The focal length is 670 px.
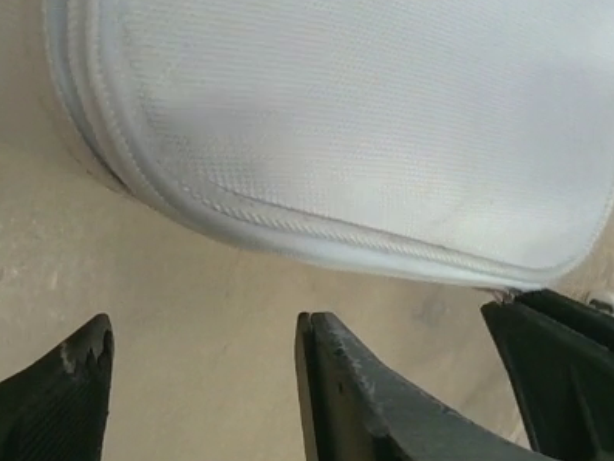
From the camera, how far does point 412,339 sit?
374 millimetres

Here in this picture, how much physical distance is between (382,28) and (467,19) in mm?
33

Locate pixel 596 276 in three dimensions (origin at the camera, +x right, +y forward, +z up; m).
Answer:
(0.234, 0.560, -0.037)

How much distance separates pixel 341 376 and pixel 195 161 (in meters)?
0.04

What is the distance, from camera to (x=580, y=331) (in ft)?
0.85

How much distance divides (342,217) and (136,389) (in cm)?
13.6

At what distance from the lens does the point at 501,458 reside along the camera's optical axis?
0.08 metres

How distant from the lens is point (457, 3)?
0.16 metres

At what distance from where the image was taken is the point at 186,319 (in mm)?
253

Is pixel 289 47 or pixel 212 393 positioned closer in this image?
pixel 289 47

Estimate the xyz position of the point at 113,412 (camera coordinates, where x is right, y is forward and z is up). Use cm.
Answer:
(-7.1, 23.9, -6.6)

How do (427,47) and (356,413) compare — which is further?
(427,47)

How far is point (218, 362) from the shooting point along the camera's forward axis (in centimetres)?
27.1

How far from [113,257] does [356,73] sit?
0.397 ft

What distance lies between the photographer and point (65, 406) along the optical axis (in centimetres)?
9.8

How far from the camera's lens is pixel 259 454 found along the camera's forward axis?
12.05 inches

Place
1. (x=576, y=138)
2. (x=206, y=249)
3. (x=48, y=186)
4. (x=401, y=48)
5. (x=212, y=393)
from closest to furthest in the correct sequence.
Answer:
1. (x=401, y=48)
2. (x=48, y=186)
3. (x=576, y=138)
4. (x=206, y=249)
5. (x=212, y=393)

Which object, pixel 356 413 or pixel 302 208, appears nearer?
pixel 356 413

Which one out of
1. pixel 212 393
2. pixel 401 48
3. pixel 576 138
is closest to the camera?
pixel 401 48

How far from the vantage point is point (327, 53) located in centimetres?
12.9

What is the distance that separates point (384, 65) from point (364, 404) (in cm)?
7.7

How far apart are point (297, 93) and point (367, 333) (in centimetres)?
23.1

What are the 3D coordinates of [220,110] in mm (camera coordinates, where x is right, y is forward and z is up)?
(-15, 113, 21)
